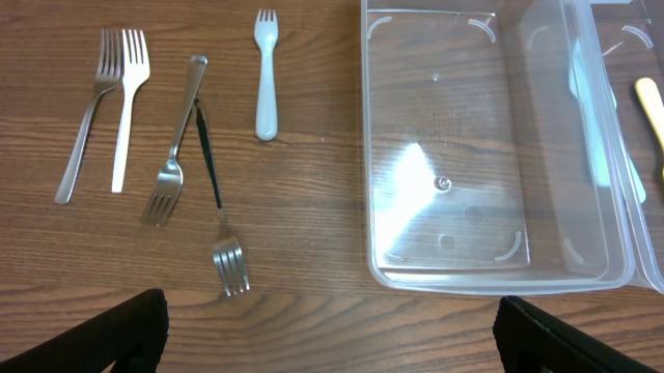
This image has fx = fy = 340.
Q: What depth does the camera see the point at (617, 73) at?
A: 380 millimeters
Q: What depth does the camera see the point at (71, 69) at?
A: 353 millimeters
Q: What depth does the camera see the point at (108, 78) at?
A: 350 millimeters
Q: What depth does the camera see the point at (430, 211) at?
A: 333 millimeters
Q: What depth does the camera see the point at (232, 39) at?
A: 370 millimeters
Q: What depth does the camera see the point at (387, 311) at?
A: 309 millimeters
